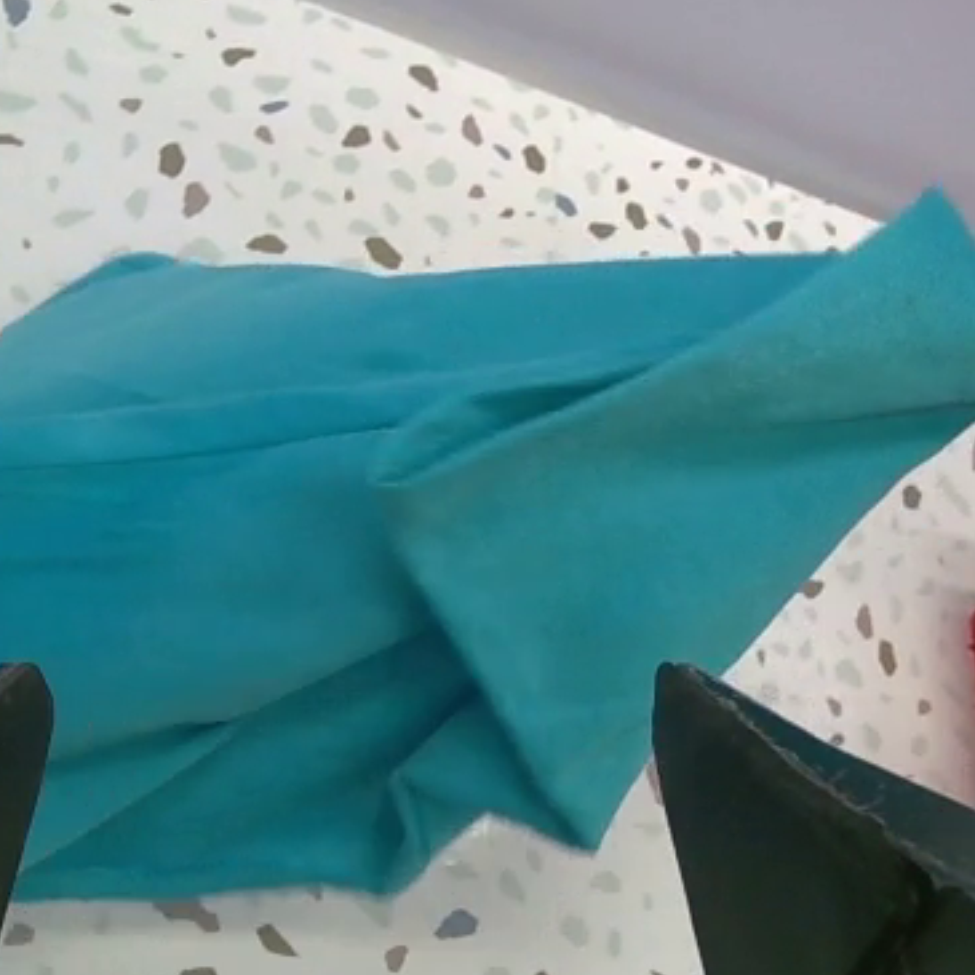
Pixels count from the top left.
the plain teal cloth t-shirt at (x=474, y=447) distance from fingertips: 8.6 centimetres.
